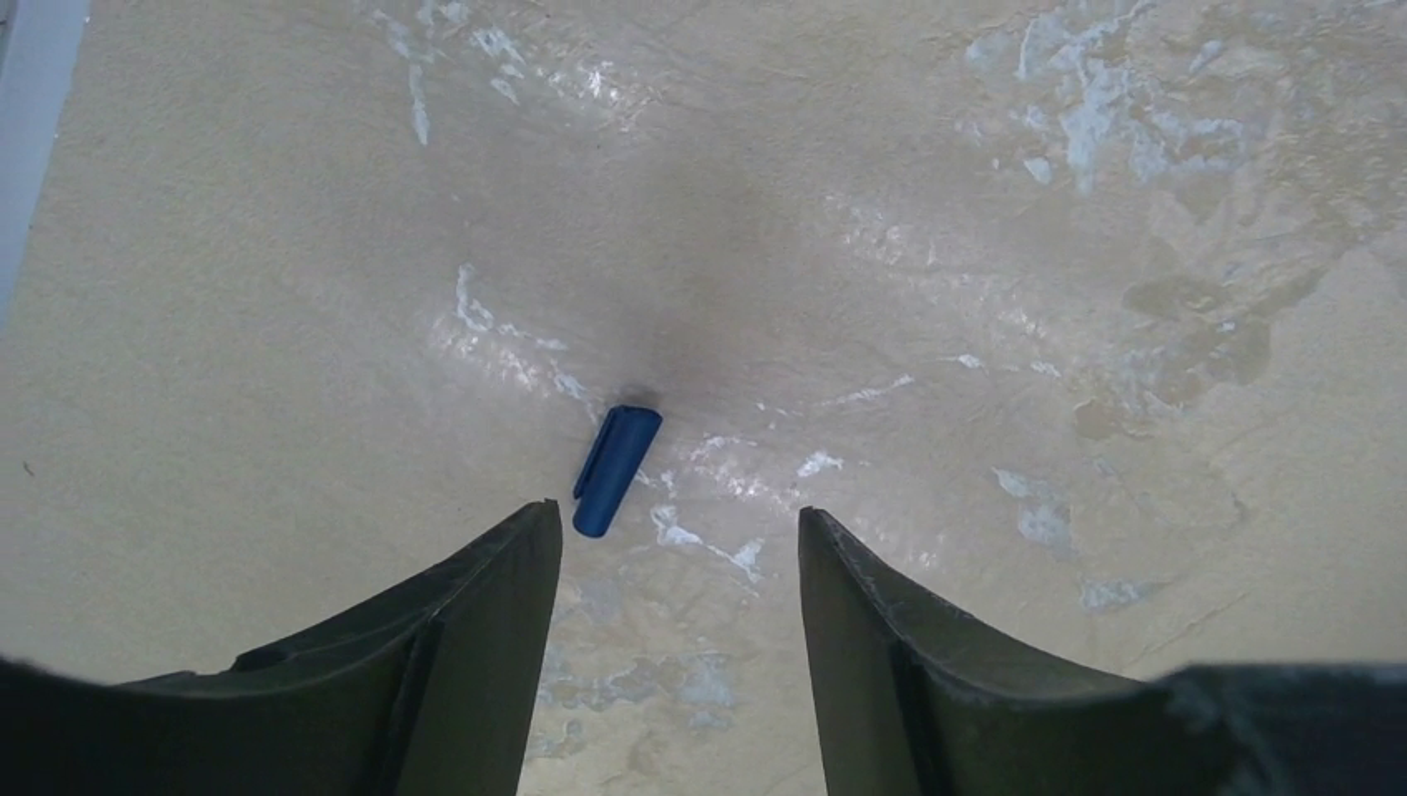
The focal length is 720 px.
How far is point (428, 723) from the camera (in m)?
0.079
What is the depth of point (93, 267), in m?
0.189
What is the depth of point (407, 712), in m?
0.073
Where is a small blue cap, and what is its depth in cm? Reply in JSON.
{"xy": [616, 470], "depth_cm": 20.0}
